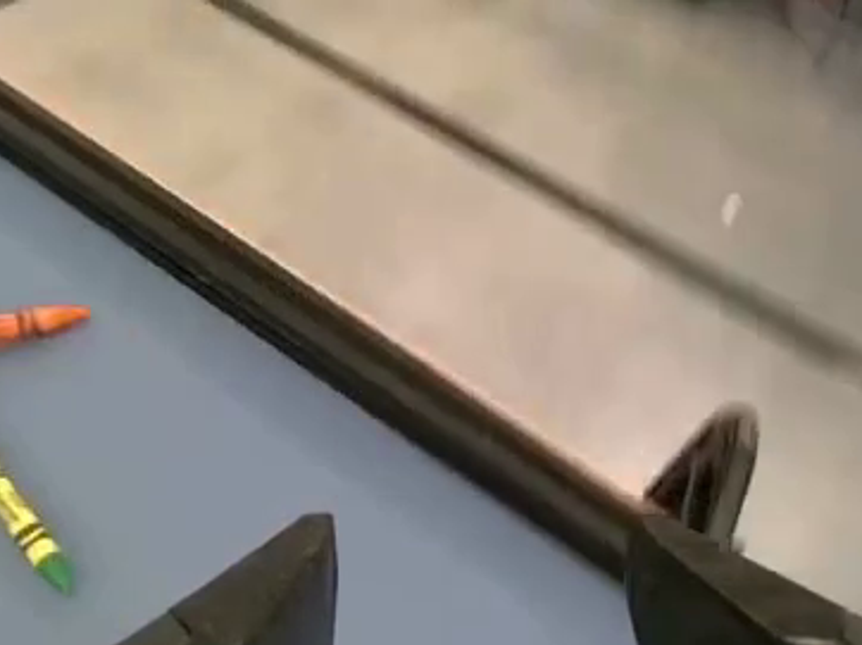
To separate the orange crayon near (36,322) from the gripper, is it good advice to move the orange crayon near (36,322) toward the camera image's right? no
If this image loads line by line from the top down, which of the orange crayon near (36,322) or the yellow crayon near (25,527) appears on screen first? the orange crayon
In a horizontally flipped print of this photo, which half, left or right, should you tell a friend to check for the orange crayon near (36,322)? right
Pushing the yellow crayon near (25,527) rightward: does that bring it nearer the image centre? yes
